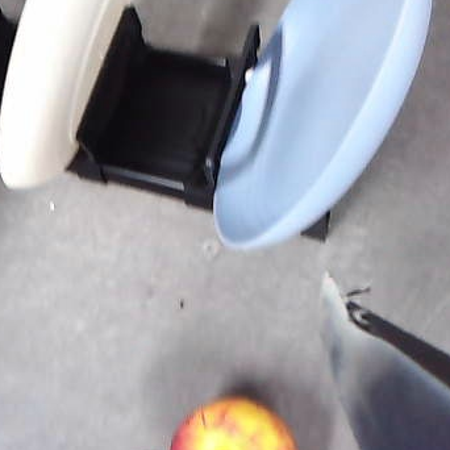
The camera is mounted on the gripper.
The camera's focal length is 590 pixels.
1. is the apple left of the jaws
No
2. How much approach distance remains between the fingertips and the apple? (Unit: m) Answer in a sentence.
Measured along the approach axis, the fingertips are short of the apple by 0.127 m.
3. In the wrist cam view, is the apple up or down from where the gripper points, and by how much? (Unit: m) Answer in a sentence.
In the gripper frame, the vertical correction needed to align with the apple is 0.165 m down.
